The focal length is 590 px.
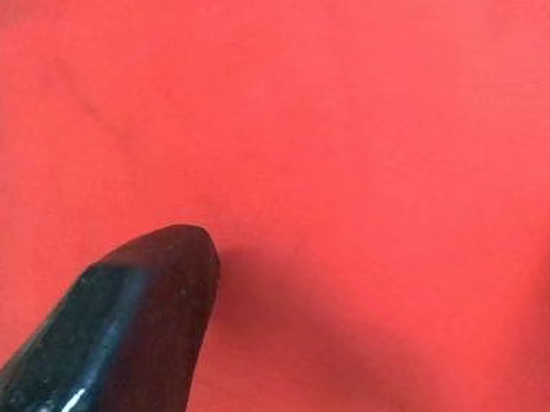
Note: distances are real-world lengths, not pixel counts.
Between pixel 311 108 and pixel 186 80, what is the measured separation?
0.03 meters

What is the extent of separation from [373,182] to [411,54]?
0.03 meters

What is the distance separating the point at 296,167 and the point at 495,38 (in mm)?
45

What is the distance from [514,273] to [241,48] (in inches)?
2.72

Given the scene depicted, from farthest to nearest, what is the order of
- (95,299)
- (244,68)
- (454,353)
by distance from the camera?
(244,68)
(454,353)
(95,299)

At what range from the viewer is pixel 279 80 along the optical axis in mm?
117

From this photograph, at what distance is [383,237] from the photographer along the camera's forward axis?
0.10 m

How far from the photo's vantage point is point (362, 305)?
10.4cm

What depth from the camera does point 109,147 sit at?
13.4 centimetres

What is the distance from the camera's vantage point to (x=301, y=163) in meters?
0.11

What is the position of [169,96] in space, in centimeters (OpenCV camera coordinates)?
(-2.3, -2.4, 12.8)

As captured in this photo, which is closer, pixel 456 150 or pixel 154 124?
pixel 456 150

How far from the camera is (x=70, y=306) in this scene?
0.223ft

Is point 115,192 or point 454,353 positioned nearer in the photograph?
point 454,353

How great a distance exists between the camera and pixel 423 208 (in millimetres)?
105

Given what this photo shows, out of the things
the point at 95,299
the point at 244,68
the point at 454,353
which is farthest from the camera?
the point at 244,68

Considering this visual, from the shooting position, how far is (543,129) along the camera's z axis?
104mm

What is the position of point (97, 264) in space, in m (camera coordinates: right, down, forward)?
(-0.022, 0.007, 0.076)

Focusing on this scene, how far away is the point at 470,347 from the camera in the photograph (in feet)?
0.33

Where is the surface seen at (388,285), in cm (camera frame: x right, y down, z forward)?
(2.0, 1.4, 10.3)

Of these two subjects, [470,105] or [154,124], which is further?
[154,124]

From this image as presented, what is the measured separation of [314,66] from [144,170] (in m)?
0.04

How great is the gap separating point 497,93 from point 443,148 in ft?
0.05
